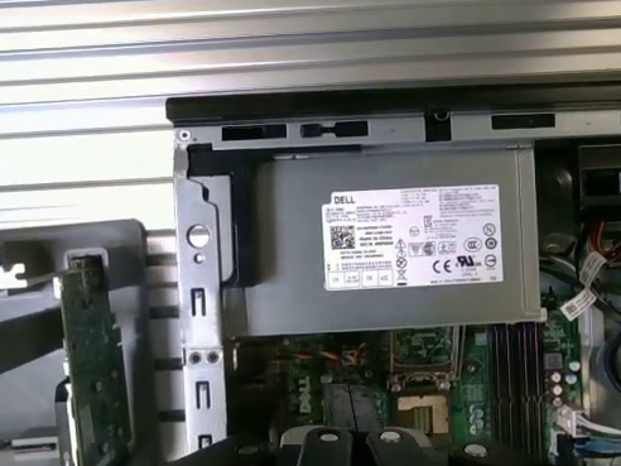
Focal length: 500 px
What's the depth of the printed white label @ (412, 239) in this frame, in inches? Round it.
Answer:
roughly 8 in
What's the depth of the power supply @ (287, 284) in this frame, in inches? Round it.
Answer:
roughly 8 in
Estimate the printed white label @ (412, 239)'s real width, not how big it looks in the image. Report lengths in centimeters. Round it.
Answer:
roughly 4 cm
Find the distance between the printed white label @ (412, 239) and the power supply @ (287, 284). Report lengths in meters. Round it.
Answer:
roughly 0.06 m
